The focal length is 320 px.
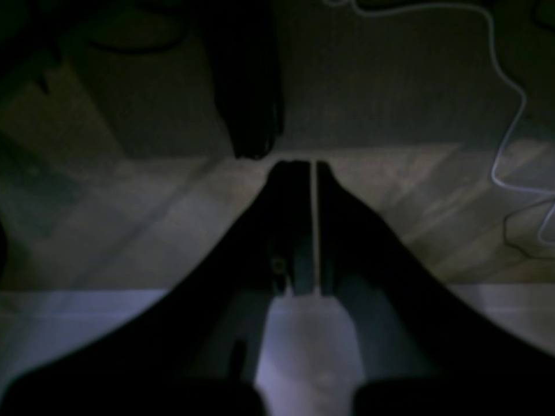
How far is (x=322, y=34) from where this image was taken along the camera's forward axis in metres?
0.531

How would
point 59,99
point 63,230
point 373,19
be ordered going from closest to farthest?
point 373,19 → point 59,99 → point 63,230

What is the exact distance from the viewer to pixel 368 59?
0.556 metres

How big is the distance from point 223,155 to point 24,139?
0.434 meters

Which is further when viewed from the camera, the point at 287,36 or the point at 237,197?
the point at 237,197

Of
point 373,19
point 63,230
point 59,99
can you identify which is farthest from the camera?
point 63,230

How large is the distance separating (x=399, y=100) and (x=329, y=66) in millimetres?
158

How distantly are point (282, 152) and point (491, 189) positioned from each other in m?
0.554

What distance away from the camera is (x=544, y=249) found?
0.952 metres

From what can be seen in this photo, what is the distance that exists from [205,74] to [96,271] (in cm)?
88.5

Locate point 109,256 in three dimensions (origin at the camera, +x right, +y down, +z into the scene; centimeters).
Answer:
(-54.2, 16.0, 109.5)

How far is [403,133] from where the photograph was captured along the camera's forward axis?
2.186 ft

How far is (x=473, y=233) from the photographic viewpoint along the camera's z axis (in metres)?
0.910

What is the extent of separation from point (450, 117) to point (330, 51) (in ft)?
0.950

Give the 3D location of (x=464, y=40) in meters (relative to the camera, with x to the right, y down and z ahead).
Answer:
(0.324, -0.292, 0.516)

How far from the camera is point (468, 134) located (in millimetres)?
653

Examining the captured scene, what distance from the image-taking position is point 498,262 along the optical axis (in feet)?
3.362

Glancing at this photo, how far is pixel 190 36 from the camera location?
1.818ft

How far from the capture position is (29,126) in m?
0.730

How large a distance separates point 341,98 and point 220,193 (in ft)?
1.300

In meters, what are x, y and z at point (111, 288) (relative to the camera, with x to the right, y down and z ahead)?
(-0.621, 0.303, 1.266)

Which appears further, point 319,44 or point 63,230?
point 63,230
